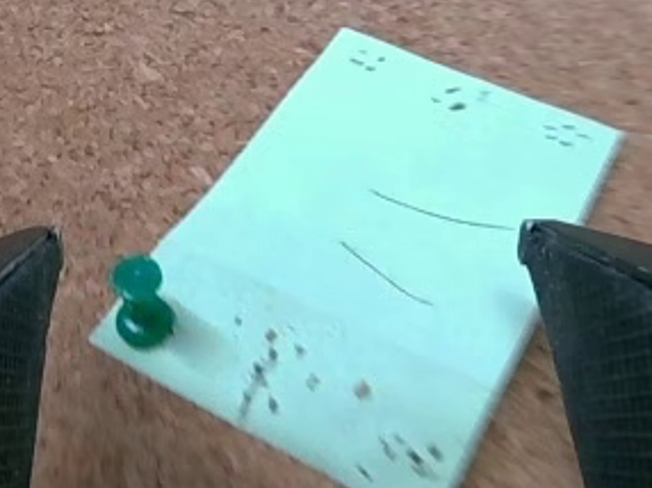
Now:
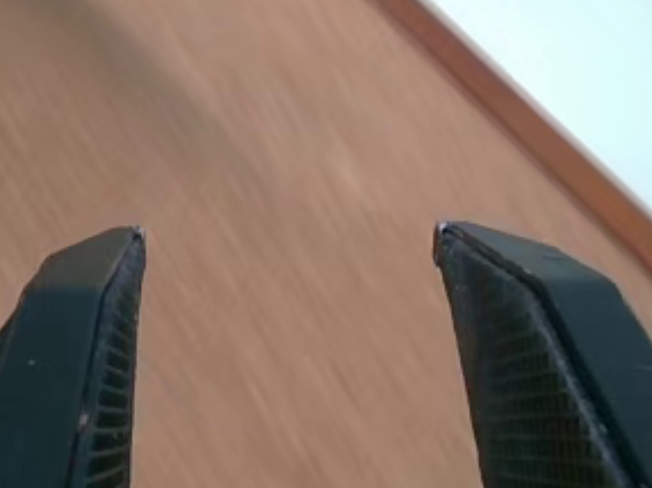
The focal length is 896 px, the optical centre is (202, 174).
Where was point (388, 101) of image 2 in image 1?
out of view
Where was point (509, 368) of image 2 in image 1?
on the gripper
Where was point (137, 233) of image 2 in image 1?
on the gripper
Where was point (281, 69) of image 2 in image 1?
out of view
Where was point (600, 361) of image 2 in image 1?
on the gripper
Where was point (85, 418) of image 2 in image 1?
on the gripper
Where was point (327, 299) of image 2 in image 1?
out of view
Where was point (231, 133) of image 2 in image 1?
out of view
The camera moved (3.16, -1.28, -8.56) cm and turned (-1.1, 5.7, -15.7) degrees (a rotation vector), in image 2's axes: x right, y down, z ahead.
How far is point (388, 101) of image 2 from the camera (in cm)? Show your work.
Match in image 1: out of view, so can't triangulate
Depth ≈ 28.3 cm
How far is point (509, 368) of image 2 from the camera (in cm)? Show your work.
Match in image 1: it moves with the camera, so can't triangulate
Depth ≈ 7.9 cm
